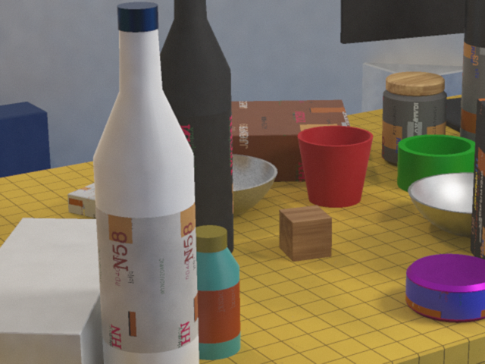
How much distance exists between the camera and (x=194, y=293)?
3.210ft

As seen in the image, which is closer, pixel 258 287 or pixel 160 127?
pixel 160 127

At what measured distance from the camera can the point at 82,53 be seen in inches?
147.06

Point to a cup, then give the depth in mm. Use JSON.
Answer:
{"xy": [335, 164], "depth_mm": 1376}

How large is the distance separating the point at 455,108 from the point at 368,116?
0.397 ft

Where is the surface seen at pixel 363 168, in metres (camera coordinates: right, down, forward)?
(0.134, -0.015, 1.396)

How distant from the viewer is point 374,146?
1.63 metres

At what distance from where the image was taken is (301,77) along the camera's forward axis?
3.61m

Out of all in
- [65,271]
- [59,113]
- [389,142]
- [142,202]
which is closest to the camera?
[142,202]

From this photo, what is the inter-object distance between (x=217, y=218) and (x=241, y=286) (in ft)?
0.28

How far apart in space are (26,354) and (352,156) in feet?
1.74

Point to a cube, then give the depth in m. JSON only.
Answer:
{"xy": [305, 233], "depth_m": 1.244}

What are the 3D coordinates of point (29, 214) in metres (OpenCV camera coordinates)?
(-0.235, 0.036, 1.393)

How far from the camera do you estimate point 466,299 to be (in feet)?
3.59

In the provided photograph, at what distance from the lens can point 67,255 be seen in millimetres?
1102

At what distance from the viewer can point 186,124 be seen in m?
1.21

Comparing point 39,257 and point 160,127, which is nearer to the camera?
point 160,127

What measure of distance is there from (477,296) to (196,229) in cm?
25.6

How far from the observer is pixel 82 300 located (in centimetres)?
100.7
